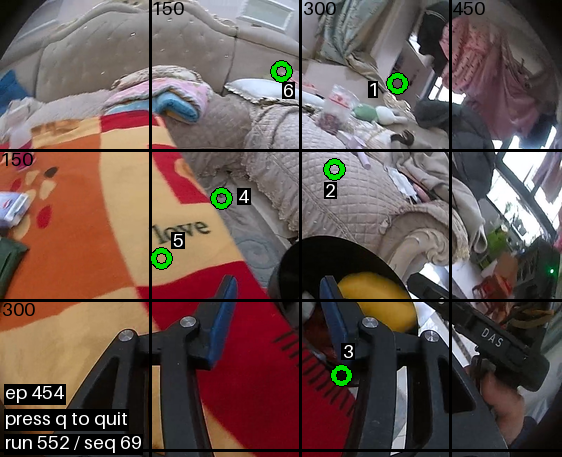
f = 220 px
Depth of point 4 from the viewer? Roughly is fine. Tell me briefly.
1037 millimeters.
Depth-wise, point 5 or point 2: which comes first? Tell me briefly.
Closer: point 5
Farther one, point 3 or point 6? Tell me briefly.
It would be point 6.
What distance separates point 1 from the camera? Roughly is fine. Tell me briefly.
2196 millimeters.
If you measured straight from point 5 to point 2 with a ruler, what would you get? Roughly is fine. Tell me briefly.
716 millimeters or so.
